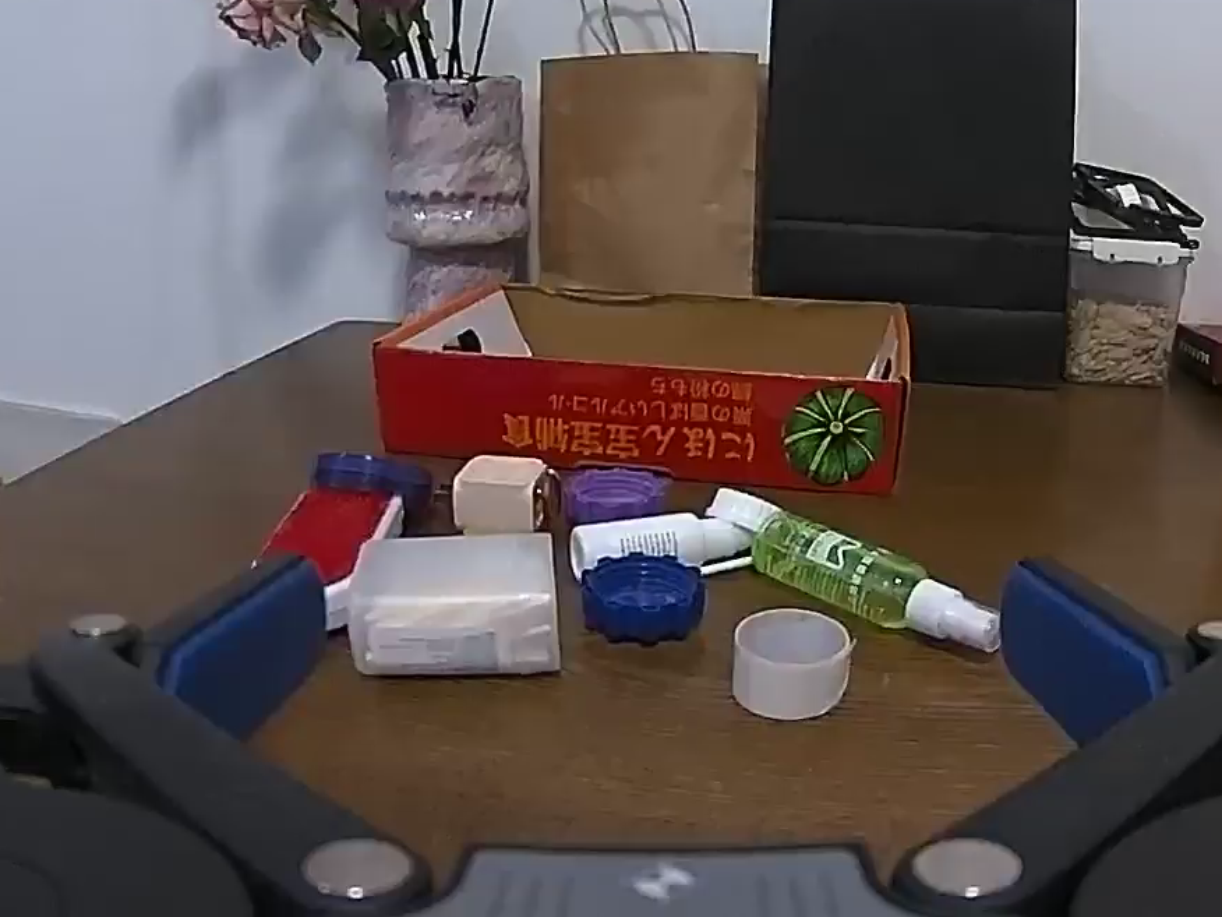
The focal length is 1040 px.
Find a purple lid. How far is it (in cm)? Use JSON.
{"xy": [621, 491], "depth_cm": 54.5}
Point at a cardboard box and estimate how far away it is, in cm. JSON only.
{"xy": [691, 384], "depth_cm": 59.7}
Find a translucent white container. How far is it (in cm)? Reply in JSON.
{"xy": [458, 605], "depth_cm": 38.7}
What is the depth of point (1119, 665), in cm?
9.6
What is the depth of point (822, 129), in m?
0.827
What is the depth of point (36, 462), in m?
1.183
